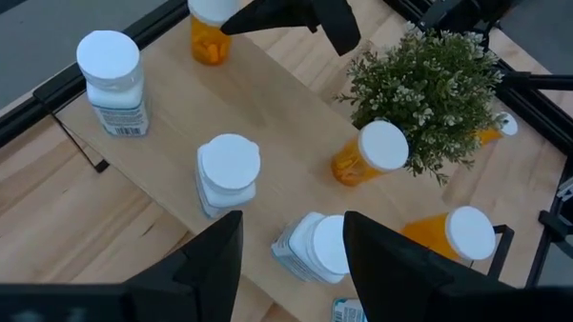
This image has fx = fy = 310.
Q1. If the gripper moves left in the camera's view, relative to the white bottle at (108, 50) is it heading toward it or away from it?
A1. toward it

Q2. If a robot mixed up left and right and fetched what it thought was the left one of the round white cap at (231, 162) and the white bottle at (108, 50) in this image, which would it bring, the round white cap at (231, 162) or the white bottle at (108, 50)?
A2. the round white cap

